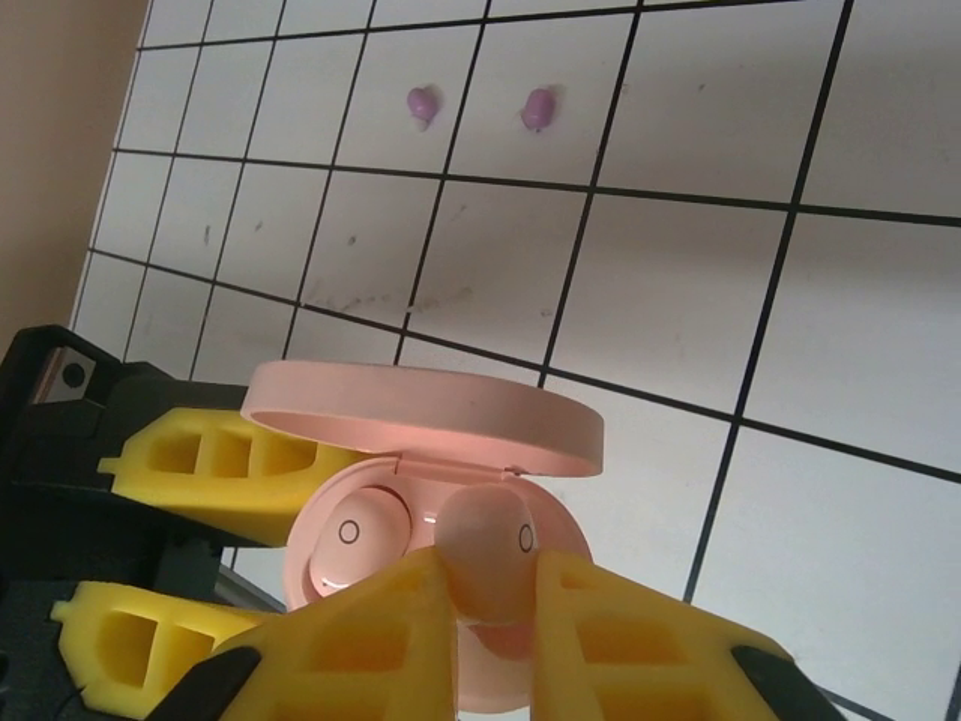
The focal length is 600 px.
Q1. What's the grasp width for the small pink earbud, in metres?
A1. Around 0.014 metres.

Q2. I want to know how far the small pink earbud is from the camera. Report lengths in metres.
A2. Around 0.083 metres.

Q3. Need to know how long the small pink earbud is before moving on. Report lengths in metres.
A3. Around 0.019 metres.

